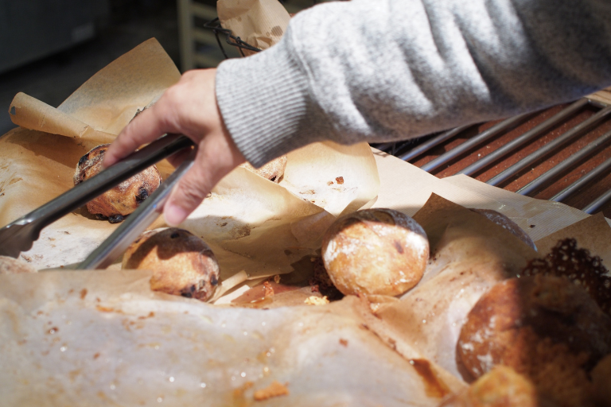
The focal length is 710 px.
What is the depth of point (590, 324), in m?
0.593
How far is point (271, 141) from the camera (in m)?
0.641
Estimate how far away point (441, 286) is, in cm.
69.9
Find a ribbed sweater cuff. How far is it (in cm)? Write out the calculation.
Pixel: (263, 102)
Edges: (258, 53), (270, 160)
Apparent size = sqrt((270 - 258)**2 + (160 - 53)**2) = 108 px
True size ~ 9.5 cm
Depth = focal length * true size / apparent size = 710 * 9.5 / 108 = 62.5 cm
